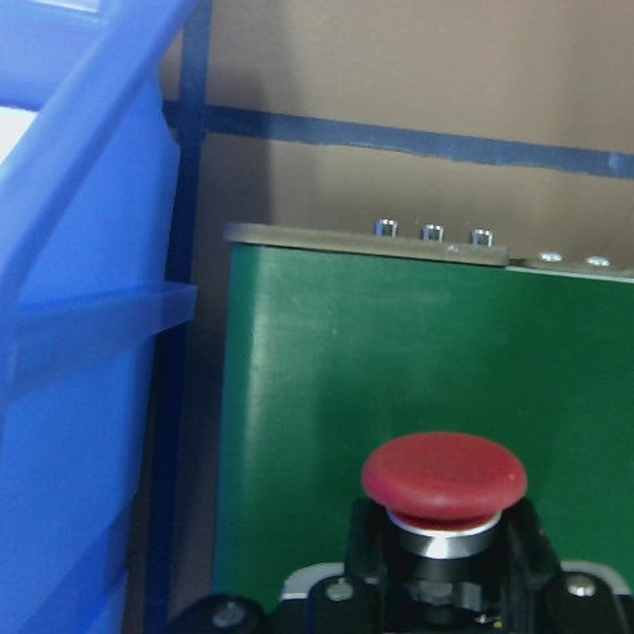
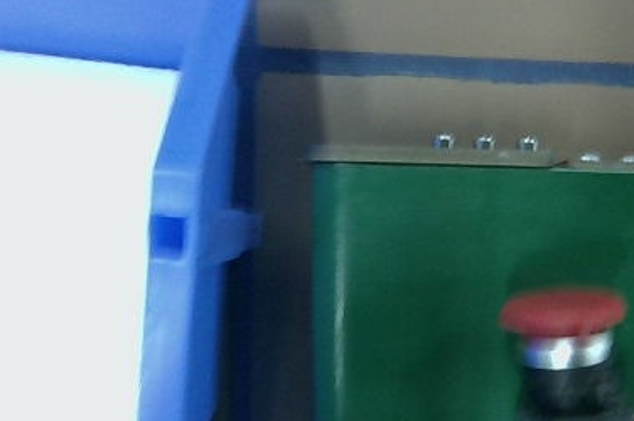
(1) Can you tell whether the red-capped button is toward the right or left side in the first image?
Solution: right
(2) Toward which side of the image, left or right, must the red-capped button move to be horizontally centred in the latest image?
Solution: left
